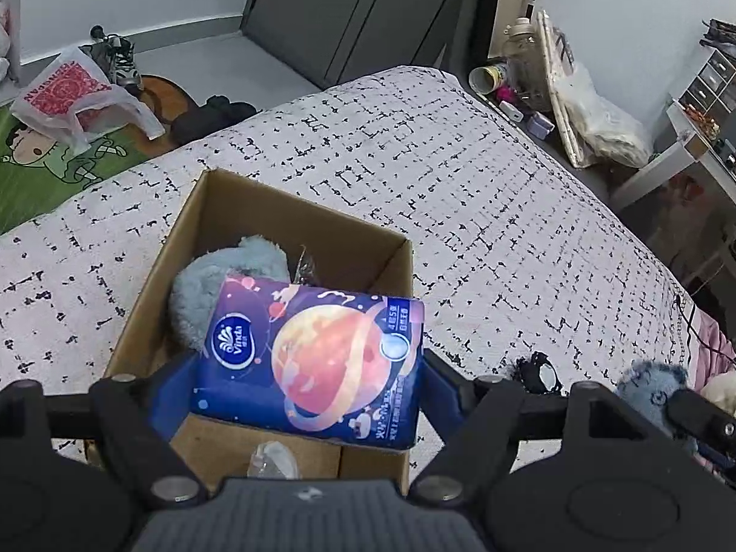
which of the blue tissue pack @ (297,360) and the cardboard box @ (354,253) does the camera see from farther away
The cardboard box.
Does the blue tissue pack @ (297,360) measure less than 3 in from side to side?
Yes.
